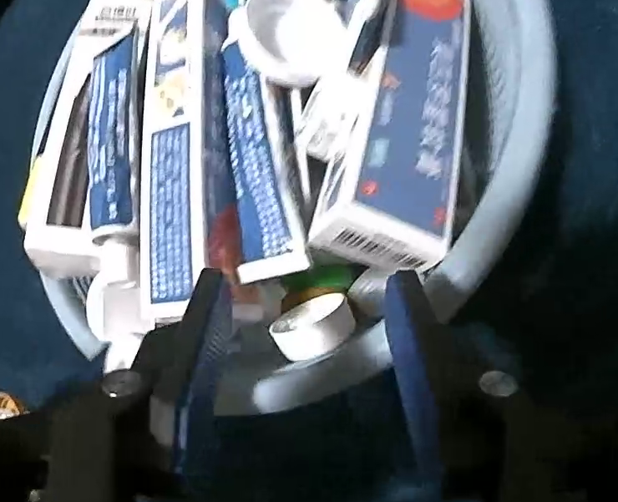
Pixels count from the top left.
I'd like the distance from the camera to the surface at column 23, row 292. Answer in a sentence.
The surface at column 23, row 292 sits about 355 millimetres away.

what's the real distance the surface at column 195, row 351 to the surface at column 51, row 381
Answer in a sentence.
I get 291 millimetres.

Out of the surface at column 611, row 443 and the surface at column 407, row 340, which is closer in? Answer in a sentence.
That would be the surface at column 611, row 443.

